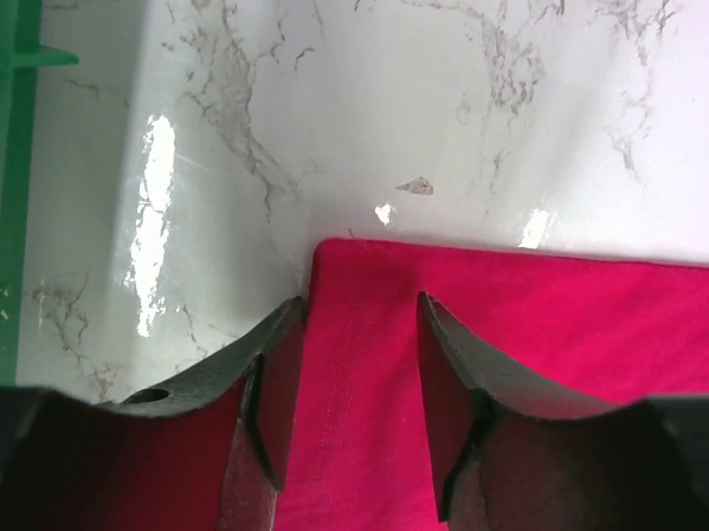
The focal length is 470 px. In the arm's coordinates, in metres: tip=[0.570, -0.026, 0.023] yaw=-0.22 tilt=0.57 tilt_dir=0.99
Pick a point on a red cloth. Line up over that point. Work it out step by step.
Red cloth: at (618, 330)
Where the gripper would land: (355, 302)
Gap right in the picture ≈ 0.106 m
Gap up in the picture ≈ -0.024 m
Picture right, in the arm's axes = (cos(yaw), sin(yaw)) = (cos(-0.22), sin(-0.22)) = (0.976, -0.218)
Picture up, in the arm's axes = (-sin(yaw), cos(yaw)) = (0.218, 0.976)
Move = gap right × picture right + gap up × picture up = 0.106 × (0.976, -0.218) + (-0.024) × (0.218, 0.976) = (0.098, -0.047) m
New position = tip + move = (0.570, -0.026) + (0.098, -0.047) = (0.668, -0.073) m
Length of the move = √(0.098² + (-0.047)²) = 0.109 m
Lined up already (within 0.02 m)? 0.109 ≥ 0.02, so no
